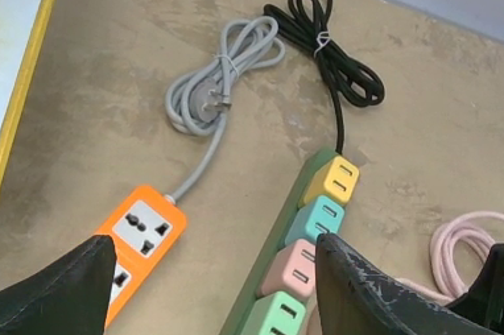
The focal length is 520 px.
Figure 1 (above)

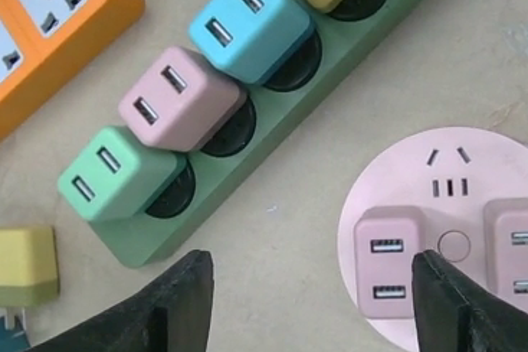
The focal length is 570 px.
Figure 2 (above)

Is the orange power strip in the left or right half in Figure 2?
left

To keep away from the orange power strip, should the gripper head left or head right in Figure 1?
right

